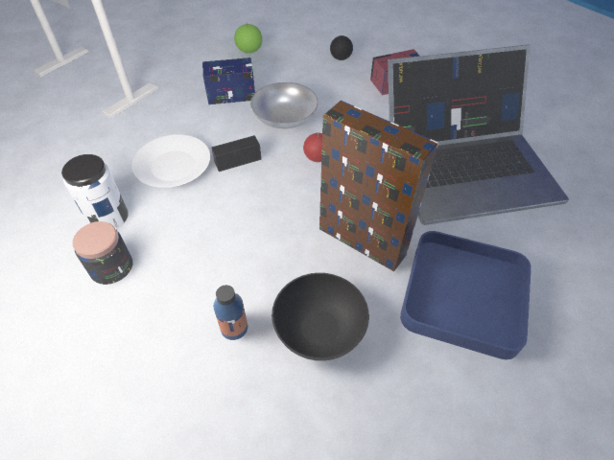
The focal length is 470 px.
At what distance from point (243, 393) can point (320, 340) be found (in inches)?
6.13

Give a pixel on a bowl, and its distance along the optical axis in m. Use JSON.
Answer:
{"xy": [284, 104], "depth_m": 1.226}

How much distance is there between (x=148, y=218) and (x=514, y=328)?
2.446 ft

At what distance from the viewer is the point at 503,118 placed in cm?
111.8

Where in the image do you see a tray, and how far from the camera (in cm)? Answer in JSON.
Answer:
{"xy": [468, 295], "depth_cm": 86.9}

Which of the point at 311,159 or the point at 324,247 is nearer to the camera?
the point at 324,247

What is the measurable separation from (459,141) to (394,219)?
1.411ft

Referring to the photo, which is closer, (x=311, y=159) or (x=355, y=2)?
(x=311, y=159)

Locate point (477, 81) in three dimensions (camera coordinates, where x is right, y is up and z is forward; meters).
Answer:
(0.390, 0.339, 1.074)

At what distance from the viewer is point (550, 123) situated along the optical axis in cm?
118.7

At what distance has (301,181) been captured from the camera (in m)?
1.058

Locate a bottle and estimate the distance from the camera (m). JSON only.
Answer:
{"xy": [230, 312], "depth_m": 0.750}

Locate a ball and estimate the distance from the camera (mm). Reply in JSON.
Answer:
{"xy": [341, 48], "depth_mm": 1316}

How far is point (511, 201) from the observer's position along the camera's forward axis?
1003 mm

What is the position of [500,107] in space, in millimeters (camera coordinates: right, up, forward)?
(456, 288, 1107)

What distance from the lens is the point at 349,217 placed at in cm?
87.8

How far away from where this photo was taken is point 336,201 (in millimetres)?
872

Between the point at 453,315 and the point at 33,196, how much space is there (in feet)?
2.990

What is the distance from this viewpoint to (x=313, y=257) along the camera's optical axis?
927mm

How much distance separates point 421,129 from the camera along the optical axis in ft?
3.592
